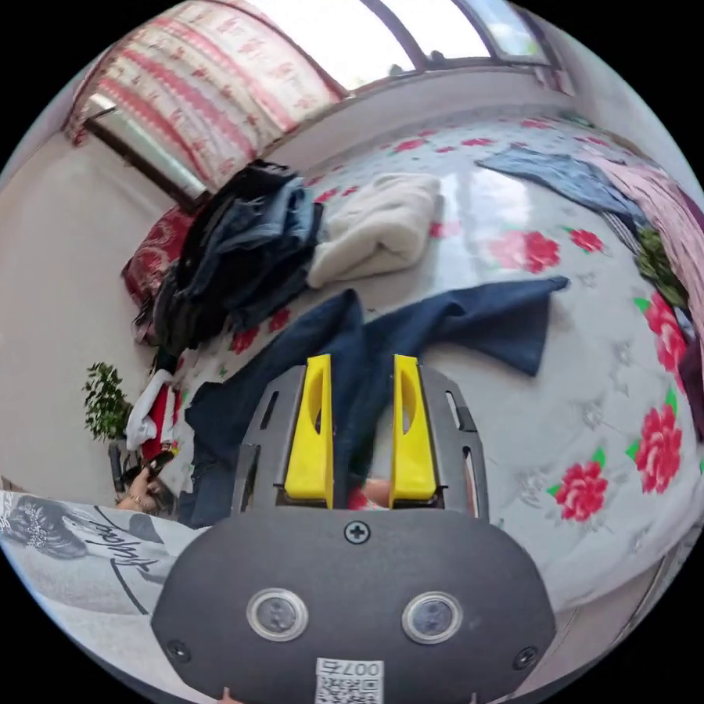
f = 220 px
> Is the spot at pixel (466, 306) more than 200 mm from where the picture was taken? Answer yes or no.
yes
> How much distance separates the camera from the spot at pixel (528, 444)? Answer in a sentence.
From the viewpoint of this photo, the spot at pixel (528, 444) is 215 mm away.
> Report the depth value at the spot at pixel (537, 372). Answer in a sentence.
The depth of the spot at pixel (537, 372) is 242 mm.
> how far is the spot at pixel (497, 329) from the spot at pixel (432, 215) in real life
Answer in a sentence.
Measured in 3D, the distance from the spot at pixel (432, 215) to the spot at pixel (497, 329) is 344 mm.
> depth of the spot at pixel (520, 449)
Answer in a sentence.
From the viewpoint of this photo, the spot at pixel (520, 449) is 218 mm away.
